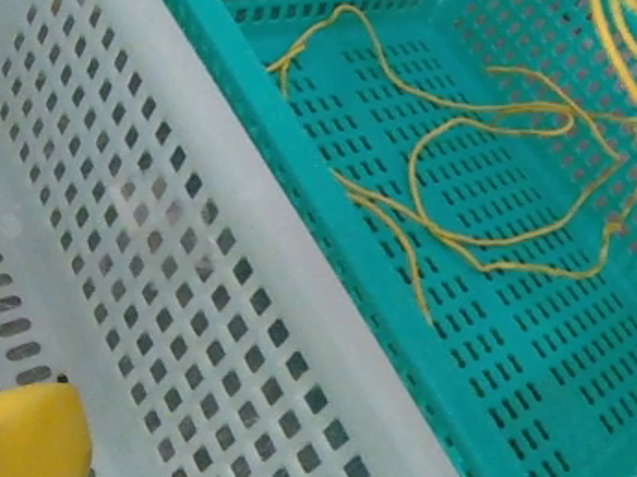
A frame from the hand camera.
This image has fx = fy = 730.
Suppose the planner mirrors the frame horizontally. Which side, left or right, holds the teal basket located at (612, 413)?

Left

Which side should I shove the teal basket located at (612, 413) from, right or left, so it slides out of the frame across the closer side edge?

Left

